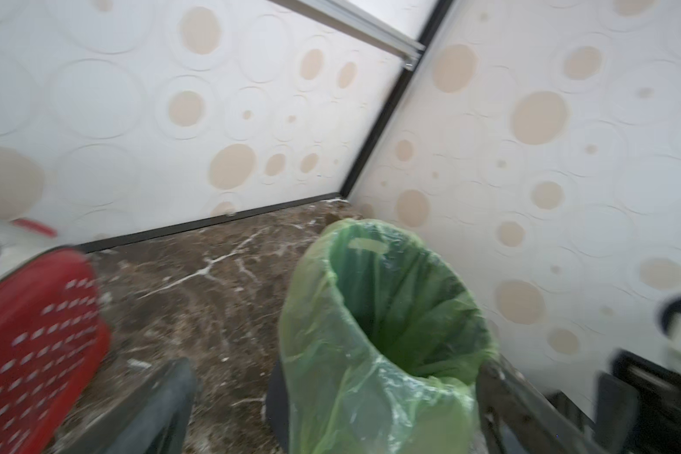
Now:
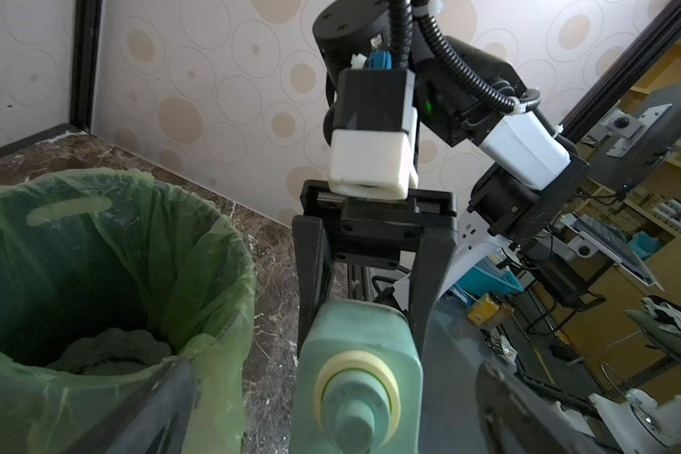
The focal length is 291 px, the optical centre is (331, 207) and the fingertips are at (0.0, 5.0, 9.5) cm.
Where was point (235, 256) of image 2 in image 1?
[476, 330]
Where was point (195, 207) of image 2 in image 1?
[446, 275]
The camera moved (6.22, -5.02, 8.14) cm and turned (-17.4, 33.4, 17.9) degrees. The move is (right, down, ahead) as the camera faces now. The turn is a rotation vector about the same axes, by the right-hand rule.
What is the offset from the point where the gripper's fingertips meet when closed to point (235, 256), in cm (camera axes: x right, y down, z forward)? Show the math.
Match in image 1: (476, 330)
Lens distortion: small
Corrected for the turn = (476, 330) rotated by (17.4, -33.4, -17.9) degrees = (307, 209)
Disparity in x = 307 − 235 = 72 px
Pixels from centre = 307 − 331 = -24 px
Depth = (focal length × move right − pixels from centre × move ahead) / disparity = (291 × 6.22 − (-24) × 8.14) / 72 = (1810.02 − (-195.36)) / 72 = 2005.38 / 72 = 27.9 cm
Right of the camera ≈ -9.2 cm
Down from the camera ≈ 4.4 cm
Offset = (right, down, depth) − fingertips = (-9.2, 4.4, 27.9) − (0.0, 5.0, 9.5) = (-9.2, -0.6, 18.4) cm
Between the fingers? no
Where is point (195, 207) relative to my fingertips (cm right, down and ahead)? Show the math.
Match in image 1: (446, 275)
Lens distortion: small
Corrected for the turn = (446, 275) rotated by (17.4, -33.4, -17.9) degrees = (272, 173)
Disparity in x = 272 − 195 = 77 px
Pixels from centre = 272 − 331 = -59 px
Depth = (focal length × move right − pixels from centre × move ahead) / disparity = (291 × 6.22 − (-59) × 8.14) / 77 = (1810.02 − (-480.26)) / 77 = 2290.28 / 77 = 29.7 cm
Right of the camera = (x − centre x) × depth / focal length = (195 − 331) × 29.7 / 291 = -13.9 cm
Down from the camera = (y − centre y) × depth / focal length = (207 − 207) × 29.7 / 291 = 0.0 cm
Offset = (right, down, depth) − fingertips = (-13.9, 0.0, 29.7) − (0.0, 5.0, 9.5) = (-13.9, -5.0, 20.2) cm
Between the fingers? no
